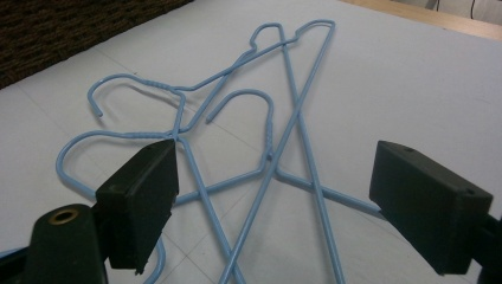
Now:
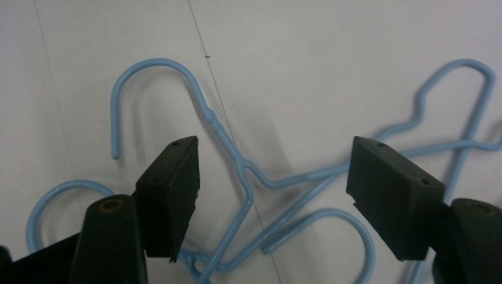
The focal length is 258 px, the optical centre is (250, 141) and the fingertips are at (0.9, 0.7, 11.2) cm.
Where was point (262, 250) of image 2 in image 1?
[205, 121]
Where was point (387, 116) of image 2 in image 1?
[240, 52]
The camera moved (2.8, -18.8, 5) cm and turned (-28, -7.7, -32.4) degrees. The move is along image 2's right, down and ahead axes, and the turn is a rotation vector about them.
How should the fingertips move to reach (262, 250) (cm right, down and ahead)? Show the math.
In image 1: (205, 121)
Lens distortion: small
Without the rotation = (205, 121) rotated by (28, 7.7, 32.4) degrees = (294, -31)
Disparity in y = -31 - 250 = -281 px
Pixels from centre = -31 - 141 = -172 px
Depth = (focal length · move down - pixels from centre · move ahead) / disparity = (258 · (-18.8) - (-172) · 5) / (-281) = (-4850.4 - (-860)) / (-281) = -3990.4 / (-281) = 14.2 cm
Right of the camera = (x - centre x) · depth / focal length = (262 - 250) · 14.2 / 258 = 0.7 cm
Down from the camera = (y - centre y) · depth / focal length = (250 - 141) · 14.2 / 258 = 6.0 cm
From the fingertips = (right, down, depth) - fingertips = (0.7, 6.0, 14.2) - (0.9, 0.7, 11.2) = (-0.2, 5.3, 3.0) cm
Between the fingers? no
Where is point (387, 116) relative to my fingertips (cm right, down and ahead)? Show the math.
In image 1: (240, 52)
Lens distortion: small
Without the rotation = (240, 52) rotated by (28, 7.7, 32.4) degrees = (390, -106)
Disparity in y = -106 - 116 = -222 px
Pixels from centre = -106 - 141 = -247 px
Depth = (focal length · move down - pixels from centre · move ahead) / disparity = (258 · (-18.8) - (-247) · 5) / (-222) = (-4850.4 - (-1235)) / (-222) = -3615.4 / (-222) = 16.3 cm
Right of the camera = (x - centre x) · depth / focal length = (387 - 250) · 16.3 / 258 = 8.7 cm
Down from the camera = (y - centre y) · depth / focal length = (116 - 141) · 16.3 / 258 = -1.6 cm
From the fingertips = (right, down, depth) - fingertips = (8.7, -1.6, 16.3) - (0.9, 0.7, 11.2) = (7.8, -2.3, 5.1) cm
Between the fingers? no
